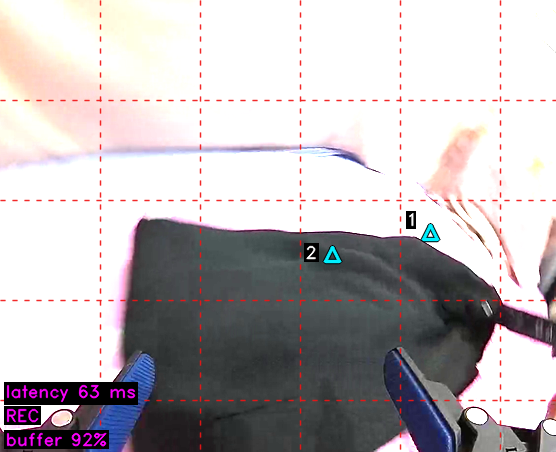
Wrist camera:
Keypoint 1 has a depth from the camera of 0.54 m.
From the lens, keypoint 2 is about 0.25 m away.
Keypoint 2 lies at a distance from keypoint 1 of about 0.39 m.
